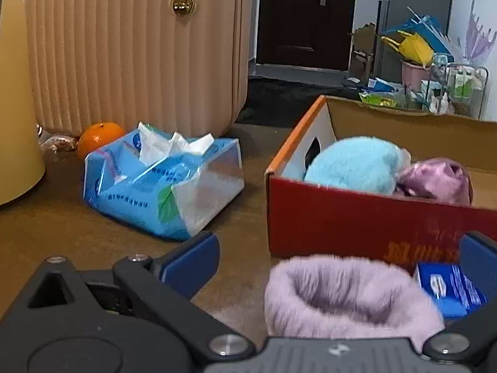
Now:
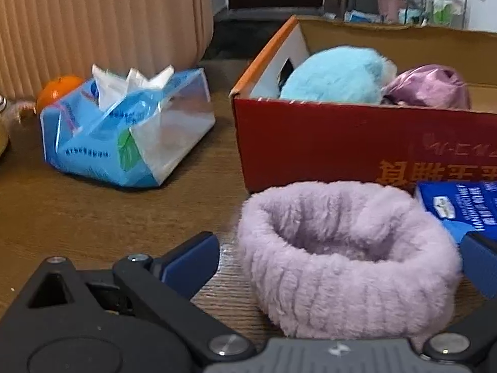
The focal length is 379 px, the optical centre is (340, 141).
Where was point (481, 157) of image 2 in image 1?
hidden
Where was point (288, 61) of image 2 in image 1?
[315, 140]
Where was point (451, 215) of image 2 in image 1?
[443, 292]
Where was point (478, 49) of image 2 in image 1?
[489, 138]
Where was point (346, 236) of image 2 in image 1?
[353, 303]
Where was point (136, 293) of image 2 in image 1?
on the gripper
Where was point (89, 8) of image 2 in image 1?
[135, 63]
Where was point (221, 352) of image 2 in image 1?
on the gripper
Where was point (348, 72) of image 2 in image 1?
[368, 163]
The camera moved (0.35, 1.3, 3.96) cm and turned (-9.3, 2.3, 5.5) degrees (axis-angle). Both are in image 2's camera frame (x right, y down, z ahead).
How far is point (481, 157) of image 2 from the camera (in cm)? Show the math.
Same point in image 1: hidden, so can't triangulate
Depth by eye: about 22.3 cm
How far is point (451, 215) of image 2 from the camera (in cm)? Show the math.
Same point in image 1: (443, 292)
Lens distortion: too large to triangulate
Depth by eye: about 19.6 cm
